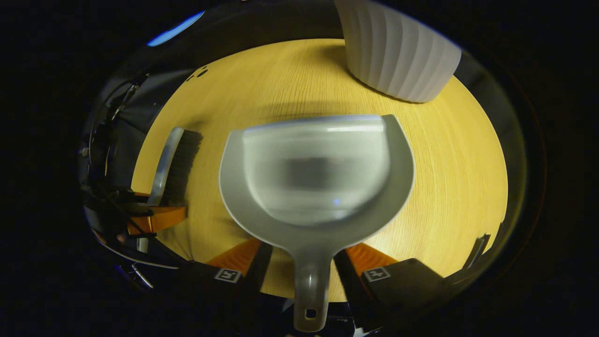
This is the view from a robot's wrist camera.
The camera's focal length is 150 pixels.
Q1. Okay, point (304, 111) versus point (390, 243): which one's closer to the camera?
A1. point (390, 243)

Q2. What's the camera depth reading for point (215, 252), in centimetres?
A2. 17.1

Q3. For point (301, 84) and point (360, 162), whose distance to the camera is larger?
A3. point (301, 84)

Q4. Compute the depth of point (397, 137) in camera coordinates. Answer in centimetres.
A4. 14.1

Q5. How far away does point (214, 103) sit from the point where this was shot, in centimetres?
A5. 24.6

